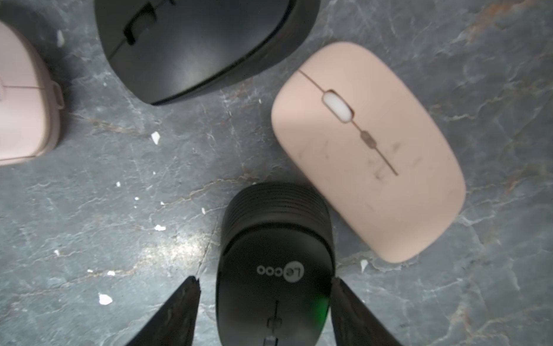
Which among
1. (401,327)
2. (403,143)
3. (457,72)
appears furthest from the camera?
(401,327)

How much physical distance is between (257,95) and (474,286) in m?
0.174

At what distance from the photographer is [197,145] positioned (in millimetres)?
105

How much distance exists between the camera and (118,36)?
7.8 centimetres

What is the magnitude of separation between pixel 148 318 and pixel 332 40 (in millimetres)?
183

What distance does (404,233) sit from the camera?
0.098 metres

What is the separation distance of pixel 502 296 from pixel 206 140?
0.678 ft

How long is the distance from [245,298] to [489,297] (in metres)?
0.159

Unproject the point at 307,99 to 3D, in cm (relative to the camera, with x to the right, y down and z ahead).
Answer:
(1.4, -3.0, 8.9)

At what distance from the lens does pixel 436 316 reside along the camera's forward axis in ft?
0.442

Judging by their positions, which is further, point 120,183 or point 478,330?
point 478,330

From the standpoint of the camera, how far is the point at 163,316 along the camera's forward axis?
0.217 feet

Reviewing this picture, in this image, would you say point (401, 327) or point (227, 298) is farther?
point (401, 327)

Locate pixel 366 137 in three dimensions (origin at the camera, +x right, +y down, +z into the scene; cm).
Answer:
(3.8, -1.4, 8.7)

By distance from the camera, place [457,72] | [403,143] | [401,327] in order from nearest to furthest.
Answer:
[403,143] → [457,72] → [401,327]

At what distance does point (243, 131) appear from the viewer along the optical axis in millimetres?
106

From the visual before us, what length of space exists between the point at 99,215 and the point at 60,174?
2.8 centimetres

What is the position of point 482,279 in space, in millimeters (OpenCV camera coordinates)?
(130, 63, 133)

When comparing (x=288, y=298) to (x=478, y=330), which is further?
(x=478, y=330)

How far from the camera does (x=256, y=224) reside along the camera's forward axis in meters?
0.085

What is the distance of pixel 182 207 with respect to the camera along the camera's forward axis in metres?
0.109

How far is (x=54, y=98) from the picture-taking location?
0.089 m

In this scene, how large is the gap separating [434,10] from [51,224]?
23.1 centimetres
